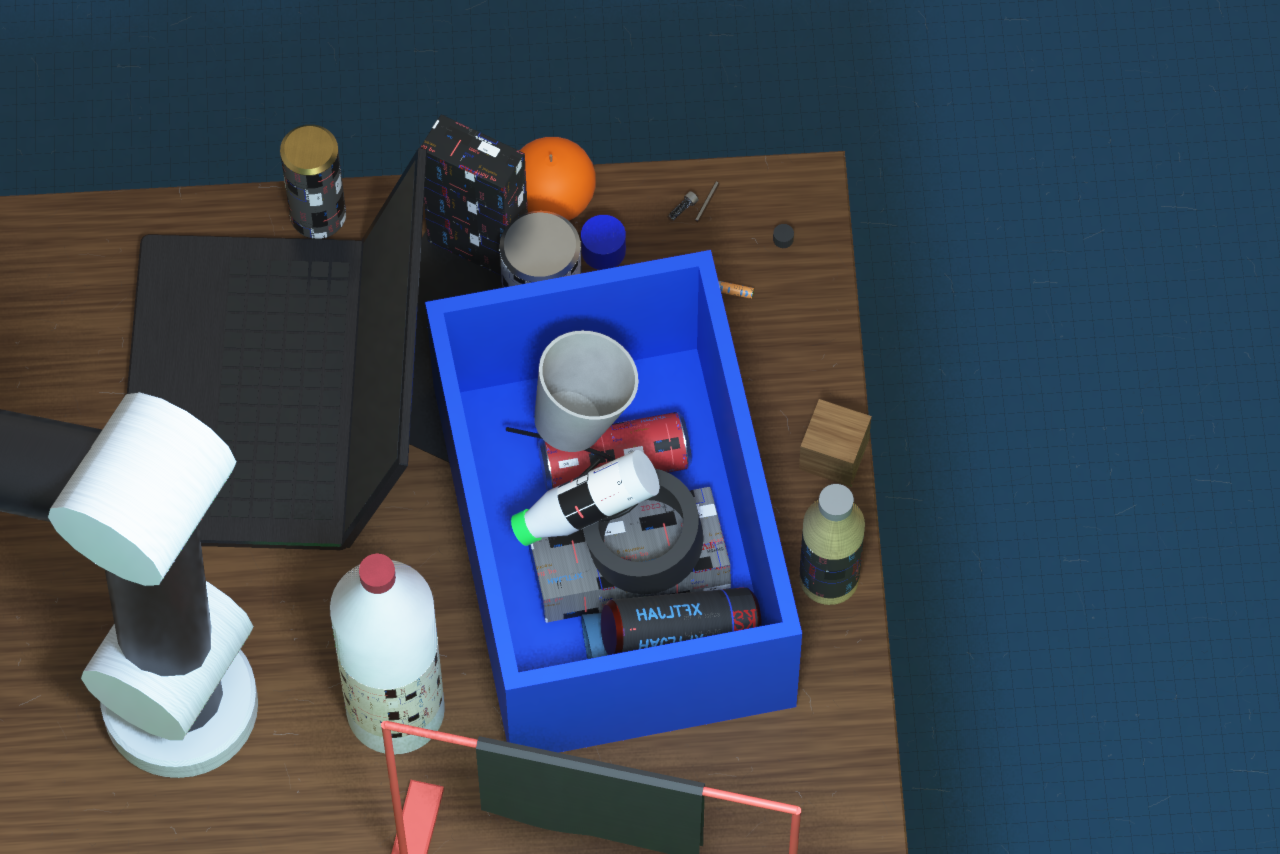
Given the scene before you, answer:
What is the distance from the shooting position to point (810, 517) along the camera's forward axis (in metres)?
4.01

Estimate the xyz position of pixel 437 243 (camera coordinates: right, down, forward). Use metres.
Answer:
(-0.190, -0.172, 4.269)

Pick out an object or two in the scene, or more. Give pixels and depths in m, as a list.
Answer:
- cap (783,236): 4.265 m

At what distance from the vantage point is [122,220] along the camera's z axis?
4.29 metres

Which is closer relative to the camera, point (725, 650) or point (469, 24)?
point (725, 650)

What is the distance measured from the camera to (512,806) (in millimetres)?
3780

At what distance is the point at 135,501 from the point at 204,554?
570 millimetres

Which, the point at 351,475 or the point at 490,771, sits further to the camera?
the point at 351,475

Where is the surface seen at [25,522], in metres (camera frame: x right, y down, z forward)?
(-0.561, 0.087, 4.156)

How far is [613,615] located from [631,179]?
52.3 cm

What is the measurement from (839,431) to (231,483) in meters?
0.56

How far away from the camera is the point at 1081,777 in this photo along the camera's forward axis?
487.8 centimetres

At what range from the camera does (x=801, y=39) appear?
207.37 inches

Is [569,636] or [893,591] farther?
[893,591]

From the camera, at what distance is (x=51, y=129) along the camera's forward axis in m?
5.22

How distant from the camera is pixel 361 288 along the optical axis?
13.878ft

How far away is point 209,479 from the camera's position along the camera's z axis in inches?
142.34

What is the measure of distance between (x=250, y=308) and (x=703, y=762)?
0.61 metres
